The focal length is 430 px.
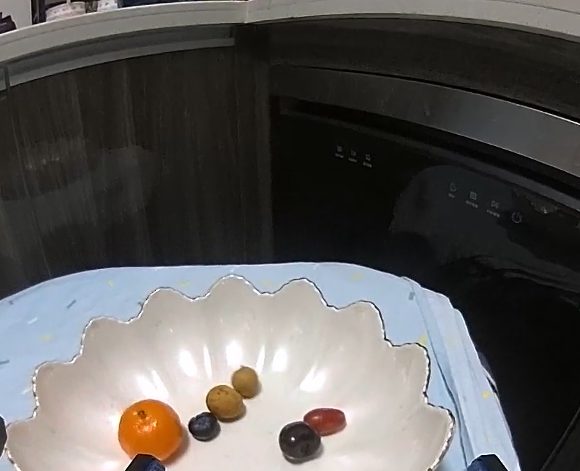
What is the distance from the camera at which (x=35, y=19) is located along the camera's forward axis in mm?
722

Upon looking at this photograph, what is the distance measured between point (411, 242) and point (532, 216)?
0.589 feet

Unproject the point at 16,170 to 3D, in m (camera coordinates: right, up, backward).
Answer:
(-0.394, 0.117, -0.535)

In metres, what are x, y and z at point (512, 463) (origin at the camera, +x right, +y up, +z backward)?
(0.163, -0.158, -0.249)

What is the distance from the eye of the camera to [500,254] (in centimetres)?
43.0

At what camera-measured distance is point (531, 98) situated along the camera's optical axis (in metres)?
0.354

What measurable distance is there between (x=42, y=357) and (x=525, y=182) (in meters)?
0.520

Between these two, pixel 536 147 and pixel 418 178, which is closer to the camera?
pixel 536 147

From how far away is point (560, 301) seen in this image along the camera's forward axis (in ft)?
1.230

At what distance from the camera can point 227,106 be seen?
717 millimetres

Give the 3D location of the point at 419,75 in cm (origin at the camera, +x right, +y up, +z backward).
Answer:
(14.2, 19.0, -45.7)

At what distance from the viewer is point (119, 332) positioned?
1.089 feet

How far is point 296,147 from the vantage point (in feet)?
2.246

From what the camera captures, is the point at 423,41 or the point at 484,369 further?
the point at 423,41

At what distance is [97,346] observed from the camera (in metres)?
0.317

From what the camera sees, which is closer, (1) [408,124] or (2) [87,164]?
(1) [408,124]

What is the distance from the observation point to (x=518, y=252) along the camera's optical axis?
16.09 inches

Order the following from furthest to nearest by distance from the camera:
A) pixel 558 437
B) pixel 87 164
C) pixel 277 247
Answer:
pixel 277 247 → pixel 87 164 → pixel 558 437

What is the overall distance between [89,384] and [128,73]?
1.563ft

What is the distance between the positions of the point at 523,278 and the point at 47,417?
46.0 cm

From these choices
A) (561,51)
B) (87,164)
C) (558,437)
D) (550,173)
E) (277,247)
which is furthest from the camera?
(277,247)

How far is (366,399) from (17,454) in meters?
0.249

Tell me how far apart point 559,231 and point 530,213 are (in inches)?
1.45
